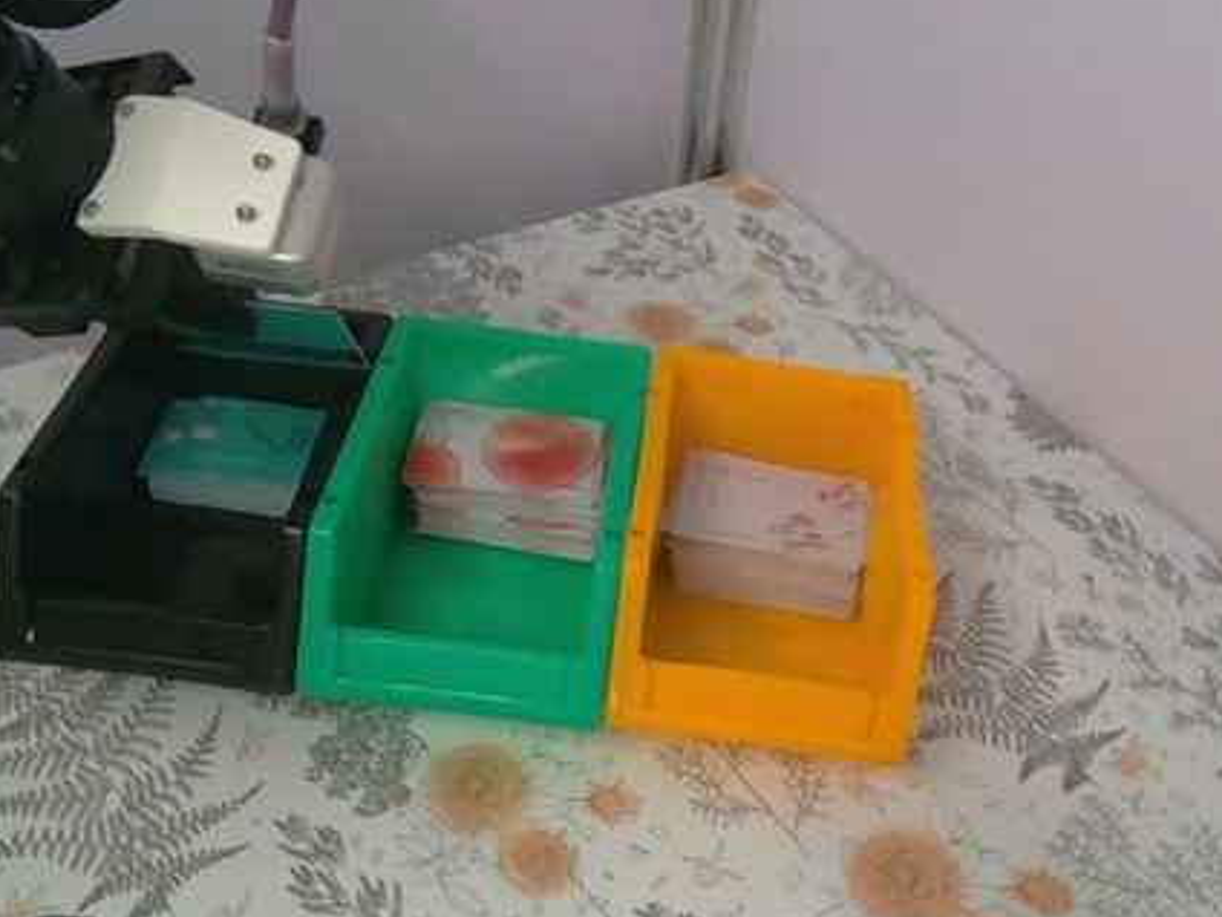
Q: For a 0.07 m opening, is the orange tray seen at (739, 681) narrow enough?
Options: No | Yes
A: No
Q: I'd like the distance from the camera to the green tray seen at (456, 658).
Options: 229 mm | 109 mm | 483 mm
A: 483 mm
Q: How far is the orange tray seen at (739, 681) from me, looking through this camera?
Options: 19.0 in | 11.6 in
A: 19.0 in
